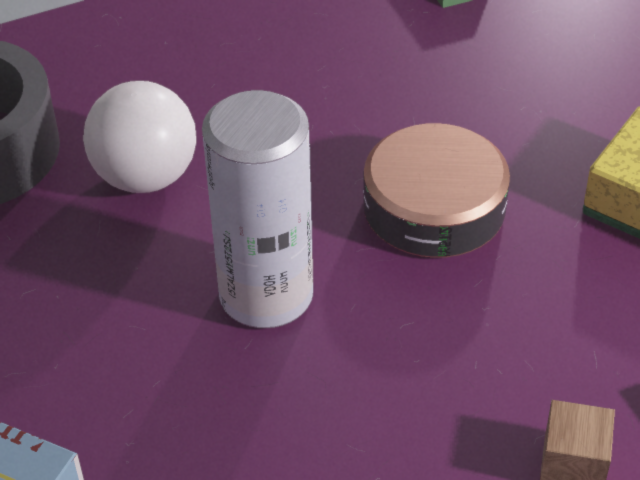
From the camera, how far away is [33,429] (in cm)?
71.7

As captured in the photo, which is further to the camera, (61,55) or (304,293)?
(61,55)

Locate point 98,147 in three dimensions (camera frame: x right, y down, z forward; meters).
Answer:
(-0.129, -0.054, 0.796)

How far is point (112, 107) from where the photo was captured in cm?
79.4

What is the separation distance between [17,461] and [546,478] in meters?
0.273

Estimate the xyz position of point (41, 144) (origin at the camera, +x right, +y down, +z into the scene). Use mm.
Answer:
(-169, -58, 831)

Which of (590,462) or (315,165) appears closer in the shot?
(590,462)

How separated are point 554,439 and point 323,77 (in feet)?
1.093

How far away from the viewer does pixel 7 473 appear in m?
0.541

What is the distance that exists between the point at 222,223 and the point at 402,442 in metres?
0.146

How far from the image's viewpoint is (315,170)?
2.779ft

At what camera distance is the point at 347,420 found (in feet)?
2.356

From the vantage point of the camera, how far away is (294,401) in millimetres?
727

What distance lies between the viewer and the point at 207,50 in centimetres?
92.8

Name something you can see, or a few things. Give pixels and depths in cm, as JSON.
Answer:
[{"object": "cube", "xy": [577, 442], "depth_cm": 66.9}]

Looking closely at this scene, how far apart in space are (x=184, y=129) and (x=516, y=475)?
0.279 meters

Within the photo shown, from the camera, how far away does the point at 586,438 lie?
2.200 feet
